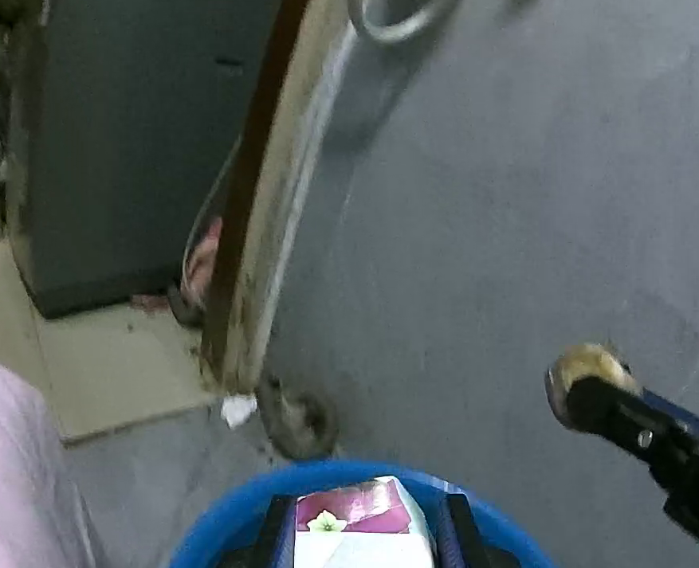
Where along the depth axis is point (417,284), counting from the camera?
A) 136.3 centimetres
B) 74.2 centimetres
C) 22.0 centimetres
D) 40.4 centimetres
B) 74.2 centimetres
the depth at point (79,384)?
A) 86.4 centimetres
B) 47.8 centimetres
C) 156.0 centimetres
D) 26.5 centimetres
A) 86.4 centimetres
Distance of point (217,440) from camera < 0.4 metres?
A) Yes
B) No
B) No
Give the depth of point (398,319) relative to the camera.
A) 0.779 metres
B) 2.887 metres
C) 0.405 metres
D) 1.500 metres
A) 0.779 metres
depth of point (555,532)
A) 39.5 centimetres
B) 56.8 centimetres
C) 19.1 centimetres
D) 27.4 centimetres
B) 56.8 centimetres
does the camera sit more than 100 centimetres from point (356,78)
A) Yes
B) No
B) No
